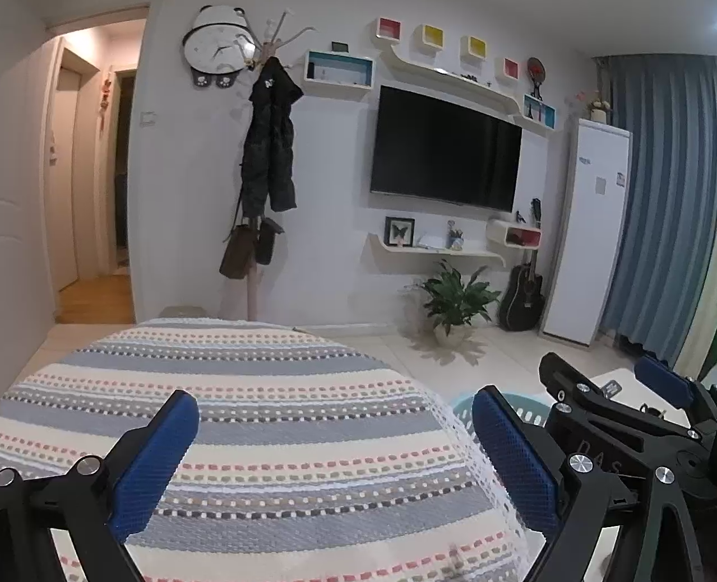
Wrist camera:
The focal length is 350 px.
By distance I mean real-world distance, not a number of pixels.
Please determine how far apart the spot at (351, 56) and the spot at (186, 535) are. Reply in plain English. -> Straight-line distance, the spot at (351, 56) to the spot at (186, 535): 205 cm.
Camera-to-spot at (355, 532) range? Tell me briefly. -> The spot at (355, 532) sits 24 cm from the camera.
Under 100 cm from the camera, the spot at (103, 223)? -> nope
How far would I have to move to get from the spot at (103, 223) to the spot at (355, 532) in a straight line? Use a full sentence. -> The Euclidean distance from the spot at (103, 223) to the spot at (355, 532) measures 346 cm.
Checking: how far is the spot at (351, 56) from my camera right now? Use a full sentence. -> The camera sees the spot at (351, 56) at a depth of 160 cm.
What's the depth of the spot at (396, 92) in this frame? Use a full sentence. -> The spot at (396, 92) has a depth from the camera of 173 cm.
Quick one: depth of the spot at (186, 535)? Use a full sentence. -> The range from the camera to the spot at (186, 535) is 20 cm.
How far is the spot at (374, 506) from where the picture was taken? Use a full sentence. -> The spot at (374, 506) lies at roughly 27 cm from the camera.
